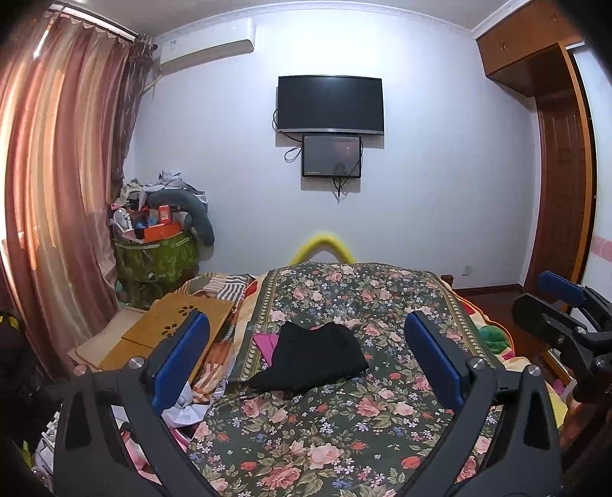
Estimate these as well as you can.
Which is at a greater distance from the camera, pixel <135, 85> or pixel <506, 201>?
Pixel <506, 201>.
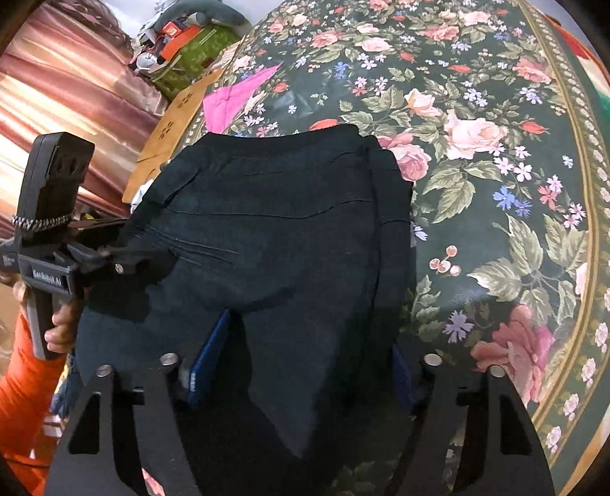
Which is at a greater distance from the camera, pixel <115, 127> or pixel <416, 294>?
Pixel <115, 127>.
